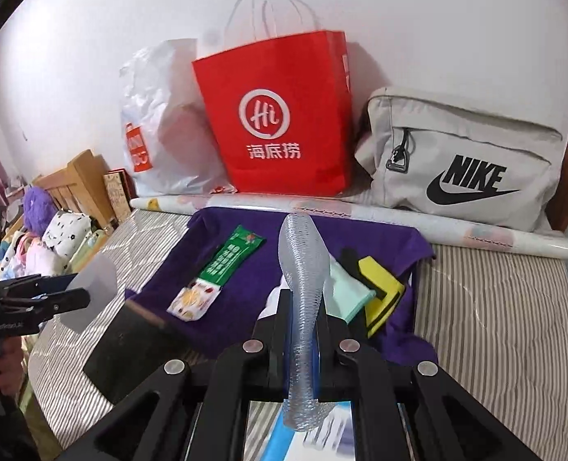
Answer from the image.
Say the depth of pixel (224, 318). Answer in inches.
Approximately 11.3 inches.

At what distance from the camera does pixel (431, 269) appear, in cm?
It's 28.4 centimeters away.

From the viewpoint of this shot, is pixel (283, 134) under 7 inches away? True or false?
False.

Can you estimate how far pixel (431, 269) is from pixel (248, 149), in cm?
My estimate is 34.5 centimeters.

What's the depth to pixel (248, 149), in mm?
Its depth is about 418 millimeters.

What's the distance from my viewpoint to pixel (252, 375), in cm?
Pixel (252, 375) sits about 6.6 centimeters away.

